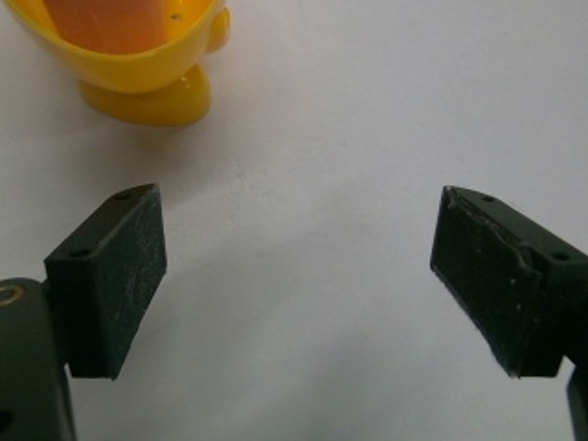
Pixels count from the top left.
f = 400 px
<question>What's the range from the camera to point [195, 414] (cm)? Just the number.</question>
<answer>11.6</answer>
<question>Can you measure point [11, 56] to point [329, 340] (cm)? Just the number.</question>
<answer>16.3</answer>
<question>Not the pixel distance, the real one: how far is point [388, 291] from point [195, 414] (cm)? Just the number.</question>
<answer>7.6</answer>
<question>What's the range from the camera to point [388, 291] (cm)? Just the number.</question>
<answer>14.4</answer>
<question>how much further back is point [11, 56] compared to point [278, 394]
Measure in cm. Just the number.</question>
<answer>2.9</answer>
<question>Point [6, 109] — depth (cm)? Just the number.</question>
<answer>14.2</answer>
